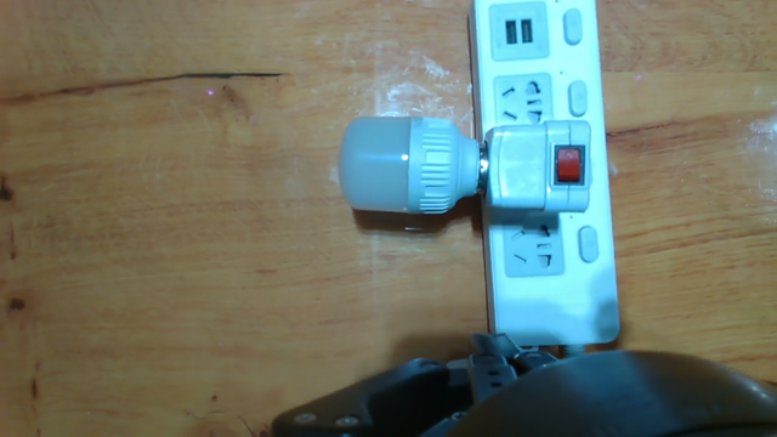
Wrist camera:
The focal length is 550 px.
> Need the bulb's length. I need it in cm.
Approx. 6.9 cm
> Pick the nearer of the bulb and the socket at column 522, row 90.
The bulb
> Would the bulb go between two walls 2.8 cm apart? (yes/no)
No
